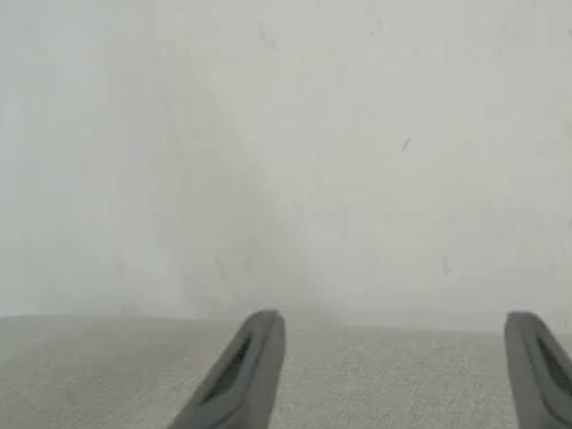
The distance of the surface at (x=429, y=310) from the surface at (x=422, y=233) is about 4 inches.
The camera is separated from the surface at (x=359, y=269) by 24 inches.
The distance from the camera to the surface at (x=284, y=173) is 23 inches.
The surface at (x=429, y=310) lies at roughly 23 inches from the camera.
The estimated depth of the surface at (x=17, y=102) from the camera is 28 inches.
In the depth comparison of the surface at (x=311, y=121) and the surface at (x=89, y=199), the closer one is the surface at (x=311, y=121).
